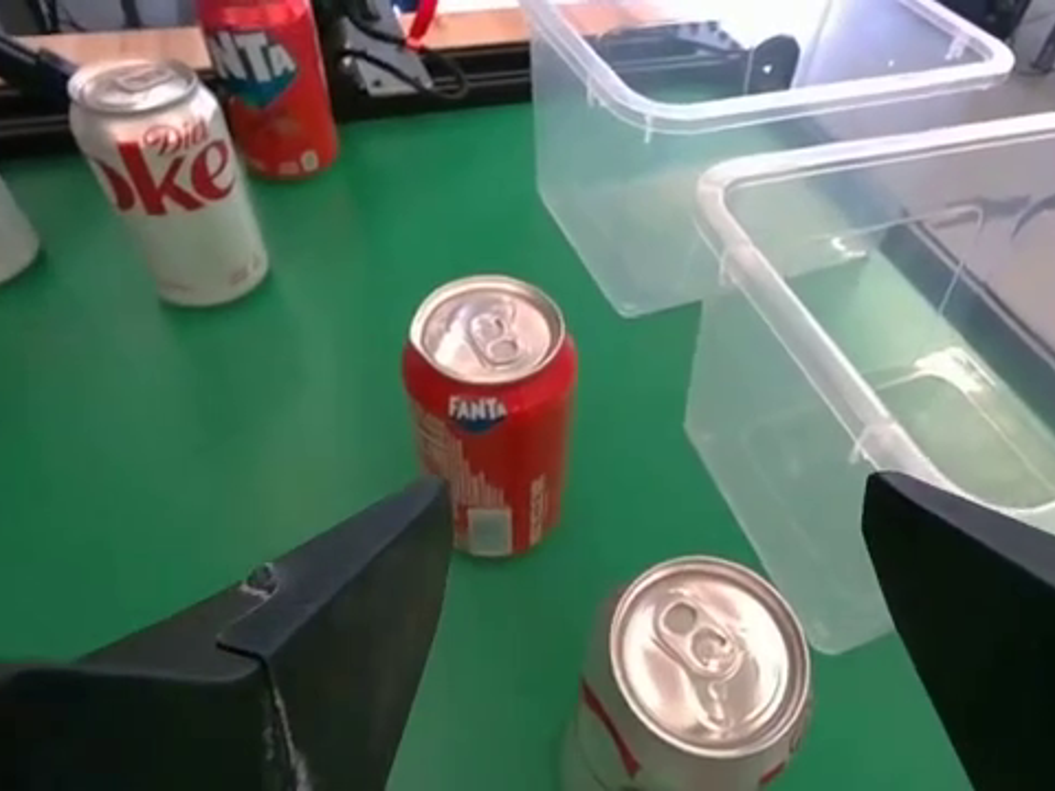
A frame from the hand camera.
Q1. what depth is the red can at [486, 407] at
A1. approximately 24.6 centimetres

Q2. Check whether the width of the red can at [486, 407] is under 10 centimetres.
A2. yes

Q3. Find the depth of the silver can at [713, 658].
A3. approximately 19.1 centimetres

